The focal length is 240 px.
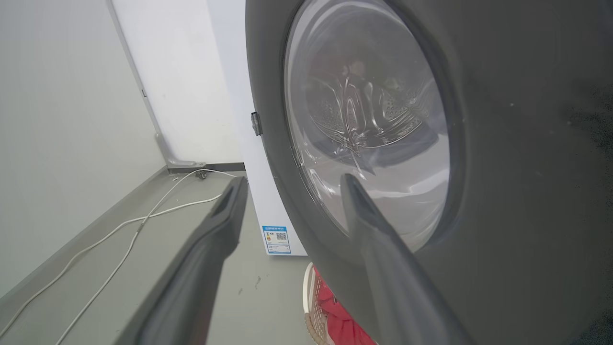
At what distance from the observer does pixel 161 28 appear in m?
0.936

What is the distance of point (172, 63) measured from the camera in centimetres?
101.2

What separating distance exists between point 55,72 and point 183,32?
0.453 meters

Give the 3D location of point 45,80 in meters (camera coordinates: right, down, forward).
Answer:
(-0.816, -0.271, 0.699)

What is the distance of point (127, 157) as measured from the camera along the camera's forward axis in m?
1.015

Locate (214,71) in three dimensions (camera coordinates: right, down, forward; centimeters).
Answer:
(-38.0, -40.5, 99.8)

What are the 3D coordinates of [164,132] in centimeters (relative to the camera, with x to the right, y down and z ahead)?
(-70.9, -17.2, 119.9)

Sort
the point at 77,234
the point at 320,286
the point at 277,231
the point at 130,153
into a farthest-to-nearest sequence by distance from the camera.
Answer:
the point at 130,153 → the point at 77,234 → the point at 277,231 → the point at 320,286

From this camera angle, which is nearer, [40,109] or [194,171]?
[40,109]

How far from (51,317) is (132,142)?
27.09 inches

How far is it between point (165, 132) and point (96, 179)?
15.69 inches

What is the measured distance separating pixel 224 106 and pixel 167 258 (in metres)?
0.662

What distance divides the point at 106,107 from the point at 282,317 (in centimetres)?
101.4

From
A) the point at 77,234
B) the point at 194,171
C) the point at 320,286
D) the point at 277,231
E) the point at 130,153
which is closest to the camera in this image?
the point at 320,286

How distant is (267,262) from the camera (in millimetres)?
713

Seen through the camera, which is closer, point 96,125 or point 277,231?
point 277,231

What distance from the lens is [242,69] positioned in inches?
17.53

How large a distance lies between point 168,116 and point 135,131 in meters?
0.159

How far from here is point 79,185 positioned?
81.6cm

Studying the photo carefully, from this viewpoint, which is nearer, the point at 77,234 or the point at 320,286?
the point at 320,286

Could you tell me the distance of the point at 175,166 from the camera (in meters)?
1.254

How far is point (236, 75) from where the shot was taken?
45.2 centimetres

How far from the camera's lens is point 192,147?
1227 millimetres
